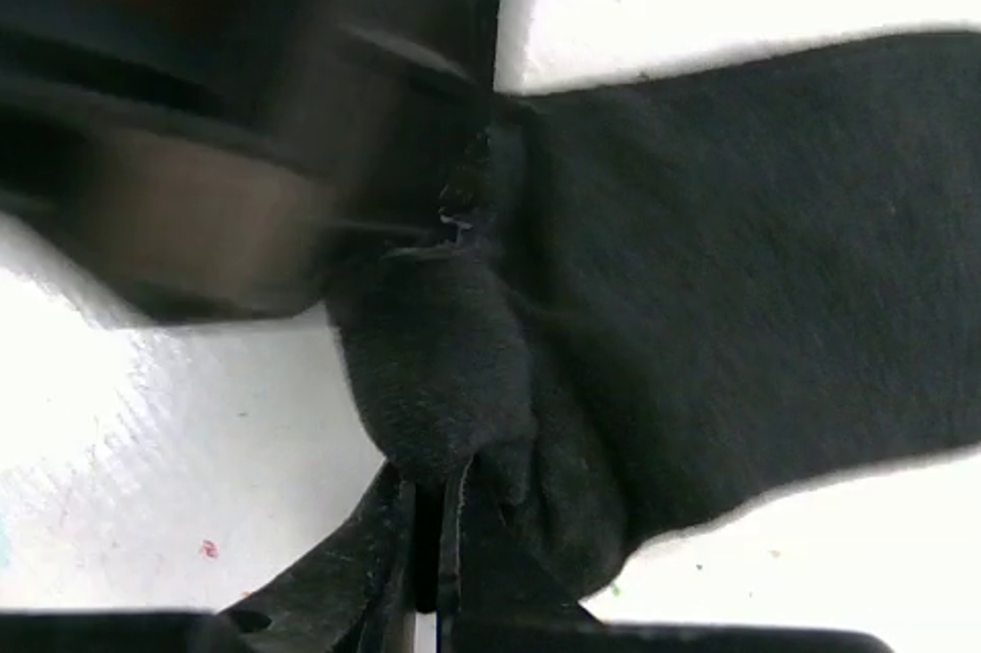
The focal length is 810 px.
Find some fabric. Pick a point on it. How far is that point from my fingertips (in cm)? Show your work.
Where the fingertips would meet: pixel (436, 474), depth ~ 14.9 cm
Fabric: pixel (705, 291), depth ~ 16.4 cm
Forward = object depth - fingertip depth = 16.4 - 14.9 = 1.5 cm
Right of the fingertips ~ 5.4 cm
Down from the fingertips ~ -3.5 cm
Straight-line distance = sqrt(forward**2 + right**2 + down**2) = sqrt(1.5**2 + 5.4**2 + (-3.5)**2) = 6.6 cm
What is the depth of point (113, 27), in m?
0.049
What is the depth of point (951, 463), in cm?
17.8
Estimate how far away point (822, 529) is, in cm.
17.3
